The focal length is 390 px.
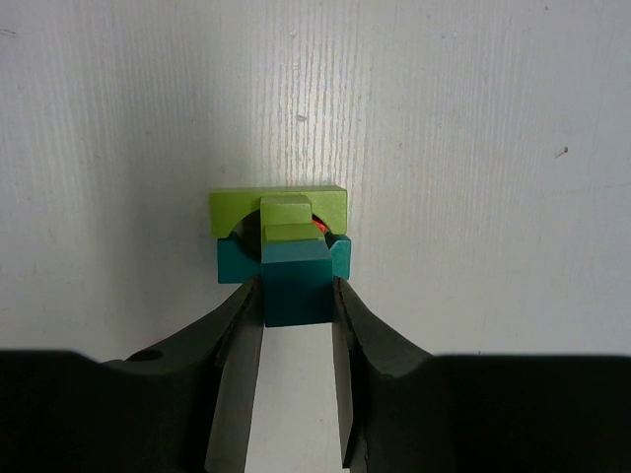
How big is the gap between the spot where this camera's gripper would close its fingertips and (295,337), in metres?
0.117

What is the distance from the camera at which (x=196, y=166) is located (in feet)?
0.726

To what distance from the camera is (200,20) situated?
0.204 meters

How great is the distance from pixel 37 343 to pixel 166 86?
0.171 m

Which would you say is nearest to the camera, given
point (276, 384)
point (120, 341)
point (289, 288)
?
point (289, 288)

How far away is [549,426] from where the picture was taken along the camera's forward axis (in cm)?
3.0

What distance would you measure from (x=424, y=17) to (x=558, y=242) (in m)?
0.179

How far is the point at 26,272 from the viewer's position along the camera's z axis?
220mm

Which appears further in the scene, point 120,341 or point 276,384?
point 276,384

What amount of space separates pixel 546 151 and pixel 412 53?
11.3 cm

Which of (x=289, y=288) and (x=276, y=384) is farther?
(x=276, y=384)

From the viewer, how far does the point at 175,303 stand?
0.238 meters

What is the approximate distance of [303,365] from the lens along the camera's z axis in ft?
0.862

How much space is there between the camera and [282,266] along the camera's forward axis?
137 millimetres

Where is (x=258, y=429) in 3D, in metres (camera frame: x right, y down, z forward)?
(-0.040, 0.131, 0.269)

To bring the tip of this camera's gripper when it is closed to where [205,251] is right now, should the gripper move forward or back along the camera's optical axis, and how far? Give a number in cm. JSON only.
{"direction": "forward", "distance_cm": 8.4}

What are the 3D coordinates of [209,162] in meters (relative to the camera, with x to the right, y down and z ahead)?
(-0.061, -0.046, 0.222)

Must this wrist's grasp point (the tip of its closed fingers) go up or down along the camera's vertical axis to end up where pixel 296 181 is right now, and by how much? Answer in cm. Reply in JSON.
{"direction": "up", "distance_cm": 5.3}

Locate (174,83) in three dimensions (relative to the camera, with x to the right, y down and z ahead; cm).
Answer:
(-7.7, -8.7, 20.9)

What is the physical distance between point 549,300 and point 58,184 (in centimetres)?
33.2

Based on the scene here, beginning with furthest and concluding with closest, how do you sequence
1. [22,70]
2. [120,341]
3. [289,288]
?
1. [120,341]
2. [22,70]
3. [289,288]

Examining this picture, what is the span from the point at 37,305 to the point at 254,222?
0.140m

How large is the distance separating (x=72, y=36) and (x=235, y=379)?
0.670 feet

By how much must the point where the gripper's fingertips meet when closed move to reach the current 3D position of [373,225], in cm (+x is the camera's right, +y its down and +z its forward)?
(4.3, -2.8, 9.8)

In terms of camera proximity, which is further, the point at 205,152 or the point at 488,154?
the point at 488,154

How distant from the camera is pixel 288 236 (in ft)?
0.543

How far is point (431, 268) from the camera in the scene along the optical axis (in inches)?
10.28
